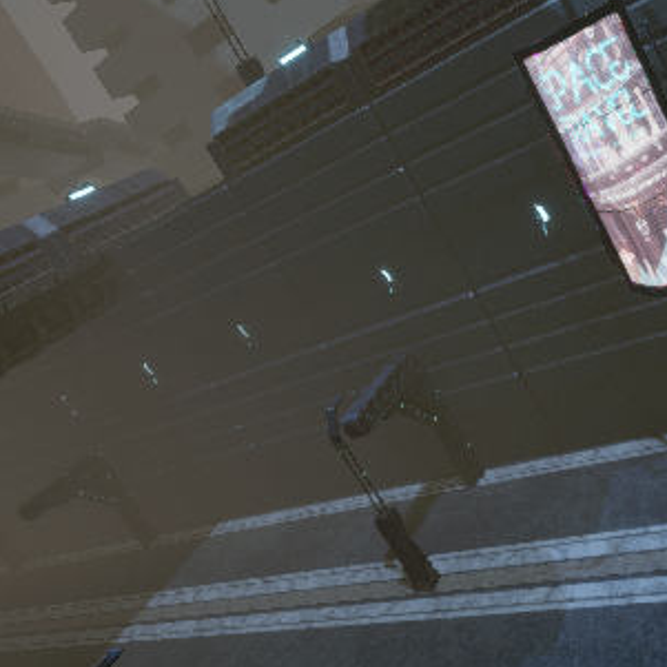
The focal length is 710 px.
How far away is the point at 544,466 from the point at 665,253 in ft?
26.5

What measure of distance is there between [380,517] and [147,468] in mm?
16411

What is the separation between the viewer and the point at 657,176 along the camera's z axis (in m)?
15.6

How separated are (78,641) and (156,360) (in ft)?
35.4

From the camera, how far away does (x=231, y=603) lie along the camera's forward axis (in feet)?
84.9

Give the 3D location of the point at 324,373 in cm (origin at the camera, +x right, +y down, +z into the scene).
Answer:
(-7, 122, 2484)

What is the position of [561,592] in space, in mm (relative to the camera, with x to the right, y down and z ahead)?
(5427, 5989, 16627)

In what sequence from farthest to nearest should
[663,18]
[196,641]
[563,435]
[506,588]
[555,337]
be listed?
[196,641]
[563,435]
[555,337]
[506,588]
[663,18]

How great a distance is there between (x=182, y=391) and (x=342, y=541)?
9168 millimetres

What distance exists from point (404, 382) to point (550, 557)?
21.1 ft

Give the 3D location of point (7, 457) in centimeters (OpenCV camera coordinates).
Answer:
(-1497, 557, 3898)

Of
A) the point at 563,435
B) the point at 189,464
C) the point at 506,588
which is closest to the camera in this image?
the point at 506,588

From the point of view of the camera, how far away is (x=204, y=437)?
30.1 meters

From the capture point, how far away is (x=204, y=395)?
2867 centimetres

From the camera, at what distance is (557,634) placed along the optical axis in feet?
51.5

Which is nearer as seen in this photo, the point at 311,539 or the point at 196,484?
the point at 311,539

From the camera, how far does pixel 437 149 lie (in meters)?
18.3

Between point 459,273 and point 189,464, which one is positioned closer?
point 459,273

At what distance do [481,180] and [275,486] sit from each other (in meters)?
16.4

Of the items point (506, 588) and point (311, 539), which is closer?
point (506, 588)

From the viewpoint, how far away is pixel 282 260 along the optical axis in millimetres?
23127

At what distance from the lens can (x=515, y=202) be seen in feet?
59.1

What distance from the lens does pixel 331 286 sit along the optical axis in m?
22.9
